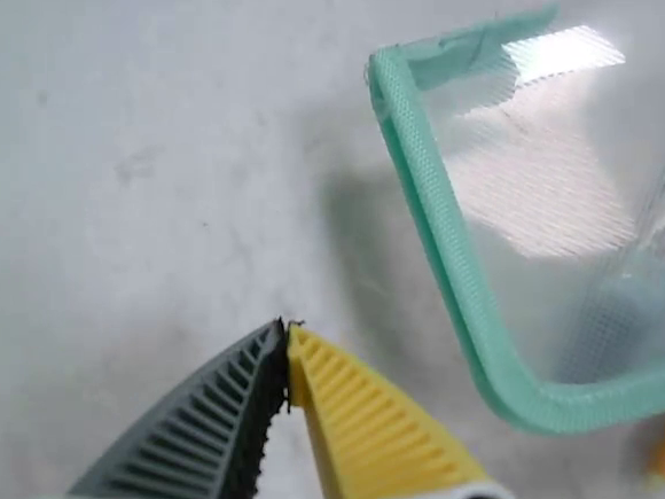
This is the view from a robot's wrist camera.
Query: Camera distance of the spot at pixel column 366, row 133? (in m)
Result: 0.224
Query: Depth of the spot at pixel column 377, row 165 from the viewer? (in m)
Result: 0.218
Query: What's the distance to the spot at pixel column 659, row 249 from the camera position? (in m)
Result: 0.196
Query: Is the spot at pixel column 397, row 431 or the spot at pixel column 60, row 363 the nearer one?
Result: spot at pixel column 397, row 431
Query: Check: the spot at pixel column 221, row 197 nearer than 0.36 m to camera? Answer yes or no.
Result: yes
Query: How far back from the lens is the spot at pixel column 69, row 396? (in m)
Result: 0.202
